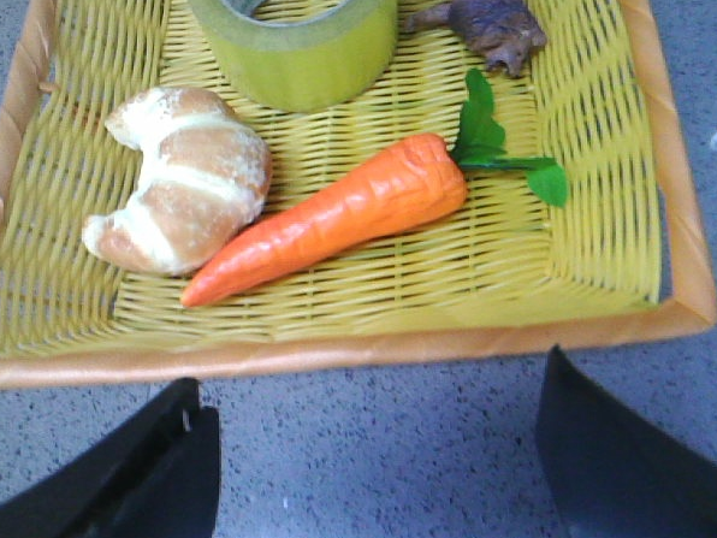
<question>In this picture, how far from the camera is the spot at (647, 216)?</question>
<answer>23.7cm</answer>
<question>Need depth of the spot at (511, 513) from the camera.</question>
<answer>26.1cm</answer>
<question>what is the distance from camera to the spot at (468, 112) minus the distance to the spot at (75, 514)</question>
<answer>21.3cm</answer>
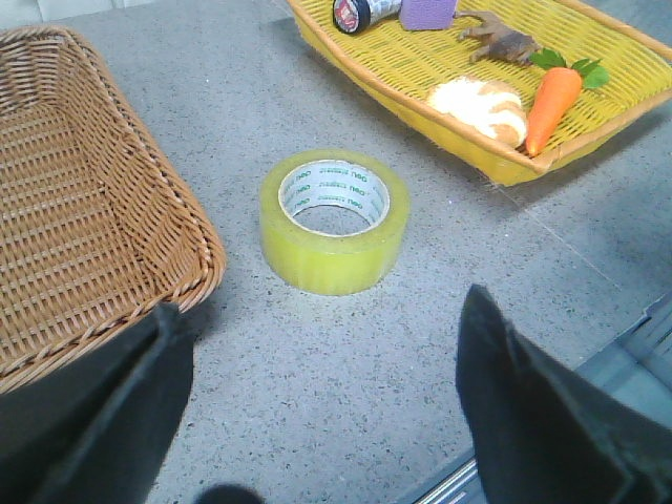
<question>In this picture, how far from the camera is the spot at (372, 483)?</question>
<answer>29.0cm</answer>
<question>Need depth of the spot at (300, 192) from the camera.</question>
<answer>41.4cm</answer>
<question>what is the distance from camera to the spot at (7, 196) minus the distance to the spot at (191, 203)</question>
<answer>6.3cm</answer>
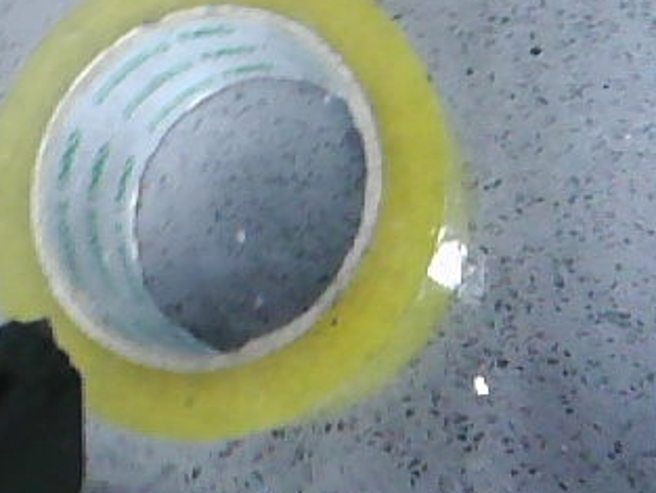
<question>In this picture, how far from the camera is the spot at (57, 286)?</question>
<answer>23.8cm</answer>
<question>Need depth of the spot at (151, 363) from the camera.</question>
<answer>22.9cm</answer>
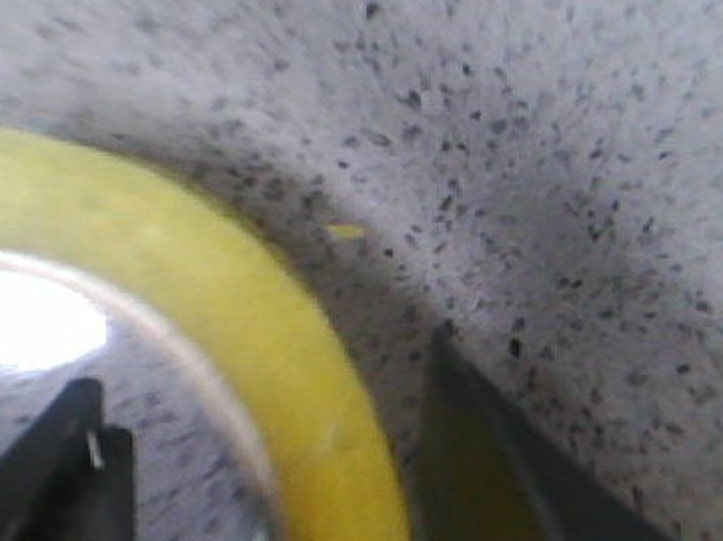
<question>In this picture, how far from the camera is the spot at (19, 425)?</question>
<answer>16.4cm</answer>
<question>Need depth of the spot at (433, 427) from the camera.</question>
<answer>11.1cm</answer>
